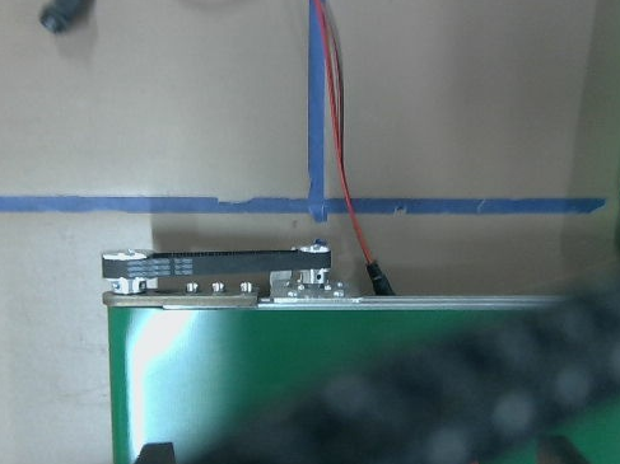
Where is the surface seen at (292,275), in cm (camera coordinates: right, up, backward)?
(-1.0, -2.5, -33.6)

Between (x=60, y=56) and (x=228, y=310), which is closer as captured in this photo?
(x=228, y=310)

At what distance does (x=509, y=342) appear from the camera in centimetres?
18.7

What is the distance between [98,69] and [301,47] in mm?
125

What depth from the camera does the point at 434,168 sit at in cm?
37.6

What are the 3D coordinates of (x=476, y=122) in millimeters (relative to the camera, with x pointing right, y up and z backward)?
(105, 69, -374)

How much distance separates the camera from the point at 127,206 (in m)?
0.37

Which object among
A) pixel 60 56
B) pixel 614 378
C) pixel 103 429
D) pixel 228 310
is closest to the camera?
pixel 614 378

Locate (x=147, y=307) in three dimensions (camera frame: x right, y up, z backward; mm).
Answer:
(-84, -39, -305)

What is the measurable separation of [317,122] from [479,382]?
0.24m

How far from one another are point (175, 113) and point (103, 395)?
0.19 m

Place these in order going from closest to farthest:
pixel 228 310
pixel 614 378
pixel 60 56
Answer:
pixel 614 378 → pixel 228 310 → pixel 60 56

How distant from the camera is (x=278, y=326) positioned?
1.006 ft

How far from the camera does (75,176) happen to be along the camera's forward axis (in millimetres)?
367

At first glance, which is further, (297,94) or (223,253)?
(297,94)

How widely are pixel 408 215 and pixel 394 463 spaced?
0.25 m

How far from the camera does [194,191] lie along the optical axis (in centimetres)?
37.1

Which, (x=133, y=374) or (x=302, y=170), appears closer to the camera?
(x=133, y=374)

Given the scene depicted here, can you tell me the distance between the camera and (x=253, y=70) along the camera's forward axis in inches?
14.38

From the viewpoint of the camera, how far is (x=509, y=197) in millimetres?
380

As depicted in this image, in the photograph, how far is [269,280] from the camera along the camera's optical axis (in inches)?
13.05

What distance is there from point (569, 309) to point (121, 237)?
268mm
